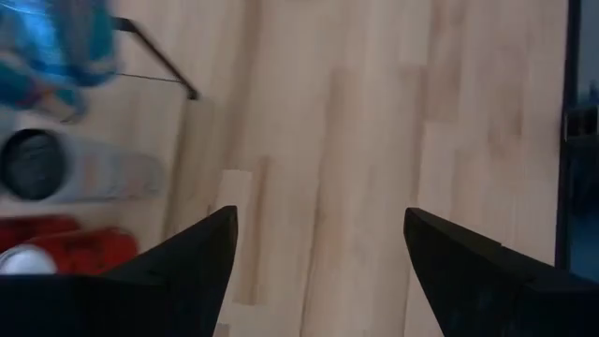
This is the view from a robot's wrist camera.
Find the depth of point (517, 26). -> 17.6in
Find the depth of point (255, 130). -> 16.7in
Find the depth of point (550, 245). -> 16.5in
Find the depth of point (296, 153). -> 16.7in
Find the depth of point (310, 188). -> 16.5in
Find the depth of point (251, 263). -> 16.1in
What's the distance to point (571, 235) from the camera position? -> 16.6in
